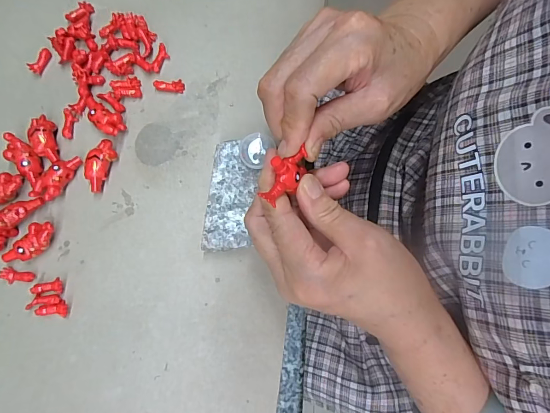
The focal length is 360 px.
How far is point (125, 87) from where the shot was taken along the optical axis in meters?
0.289

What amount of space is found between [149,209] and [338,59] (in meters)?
0.178

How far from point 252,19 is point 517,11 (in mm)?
197

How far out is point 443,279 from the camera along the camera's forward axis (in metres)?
0.242

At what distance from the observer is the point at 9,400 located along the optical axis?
0.253 metres

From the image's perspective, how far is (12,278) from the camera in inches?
10.34

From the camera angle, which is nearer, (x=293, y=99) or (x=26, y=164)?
(x=293, y=99)

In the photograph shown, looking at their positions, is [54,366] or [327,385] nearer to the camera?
[54,366]

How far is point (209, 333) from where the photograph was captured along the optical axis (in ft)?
0.849

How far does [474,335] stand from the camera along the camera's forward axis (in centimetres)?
20.8

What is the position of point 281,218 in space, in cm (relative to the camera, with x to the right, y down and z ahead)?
(0.4, 0.7, 20.2)

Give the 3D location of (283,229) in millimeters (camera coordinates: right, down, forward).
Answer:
(5, 13, 201)

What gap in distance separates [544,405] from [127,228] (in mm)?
273

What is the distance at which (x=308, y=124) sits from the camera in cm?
19.9

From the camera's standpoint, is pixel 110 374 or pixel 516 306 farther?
pixel 110 374

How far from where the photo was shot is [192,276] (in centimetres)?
27.0

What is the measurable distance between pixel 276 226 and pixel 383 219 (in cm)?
16.8

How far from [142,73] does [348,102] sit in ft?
0.593

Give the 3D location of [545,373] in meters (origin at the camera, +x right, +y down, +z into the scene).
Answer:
(0.130, 0.080, 0.173)

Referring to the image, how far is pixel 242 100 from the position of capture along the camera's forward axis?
29.7cm

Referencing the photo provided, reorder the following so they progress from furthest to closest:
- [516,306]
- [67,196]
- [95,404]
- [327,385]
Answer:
1. [327,385]
2. [67,196]
3. [95,404]
4. [516,306]

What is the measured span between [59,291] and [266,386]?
0.540 ft

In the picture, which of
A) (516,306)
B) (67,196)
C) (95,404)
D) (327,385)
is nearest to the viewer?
(516,306)
